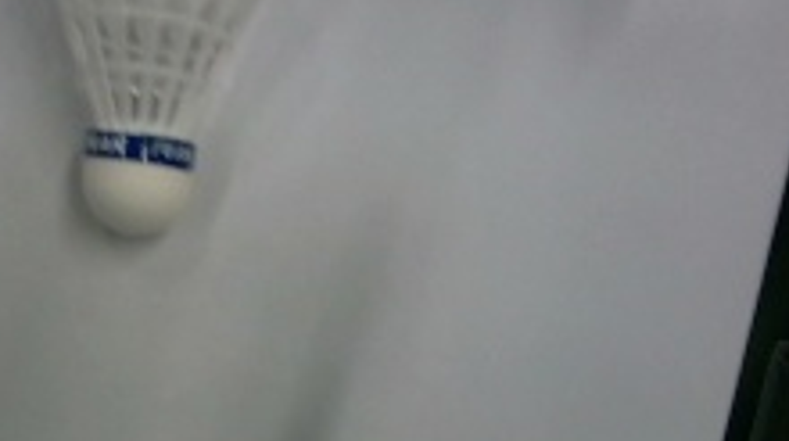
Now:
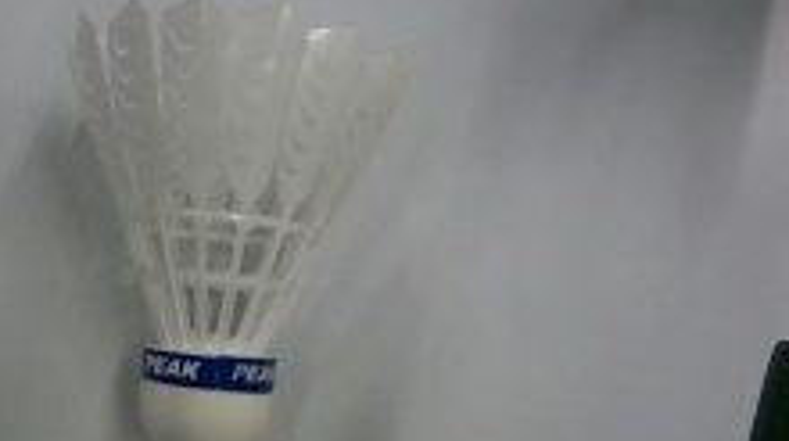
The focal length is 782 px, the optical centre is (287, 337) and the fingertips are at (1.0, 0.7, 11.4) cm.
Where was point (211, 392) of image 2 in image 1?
[140, 165]
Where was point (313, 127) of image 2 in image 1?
out of view
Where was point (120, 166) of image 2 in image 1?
out of view
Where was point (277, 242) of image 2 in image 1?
[187, 37]
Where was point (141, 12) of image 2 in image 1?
out of view
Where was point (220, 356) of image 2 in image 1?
[145, 134]
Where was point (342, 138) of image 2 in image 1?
out of view
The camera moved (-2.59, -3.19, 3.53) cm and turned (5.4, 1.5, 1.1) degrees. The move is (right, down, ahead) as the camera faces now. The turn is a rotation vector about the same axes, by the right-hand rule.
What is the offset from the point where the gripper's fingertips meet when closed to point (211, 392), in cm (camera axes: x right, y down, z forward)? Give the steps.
Same point in image 1: (140, 165)
Lens distortion: small
Without the rotation = (140, 165) rotated by (-5.4, -1.5, -1.1) degrees = (119, 243)
Shift in y = 243 − 392 = -149 px
Pixels from centre = 243 − 337 = -94 px
Depth = (focal length × move down − pixels from centre × move ahead) ÷ shift = (782 × (-3.19) − (-94) × 3.53) ÷ (-149) = (-2494.58 − (-331.82)) ÷ (-149) = -2162.76 ÷ (-149) = 14.5 cm
Right of the camera = (x − centre x) × depth ÷ focal length = (211 − 287) × 14.5 ÷ 782 = -1.4 cm
Down from the camera = (y − centre y) × depth ÷ focal length = (392 − 337) × 14.5 ÷ 782 = 1.0 cm
Offset = (right, down, depth) − fingertips = (-1.4, 1.0, 14.5) − (1.0, 0.7, 11.4) = (-2.4, 0.3, 3.1) cm
Between the fingers? no
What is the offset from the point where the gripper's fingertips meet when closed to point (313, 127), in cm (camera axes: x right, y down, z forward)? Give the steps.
Same point in image 1: out of view, so can't triangulate
Depth ≈ 13.5 cm
Right of the camera = (x − centre x) × depth ÷ focal length = (313 − 287) × 13.5 ÷ 782 = 0.4 cm
Down from the camera = (y − centre y) × depth ÷ focal length = (127 − 337) × 13.5 ÷ 782 = -3.6 cm
Offset = (right, down, depth) − fingertips = (0.4, -3.6, 13.5) − (1.0, 0.7, 11.4) = (-0.6, -4.3, 2.1) cm
Between the fingers? no
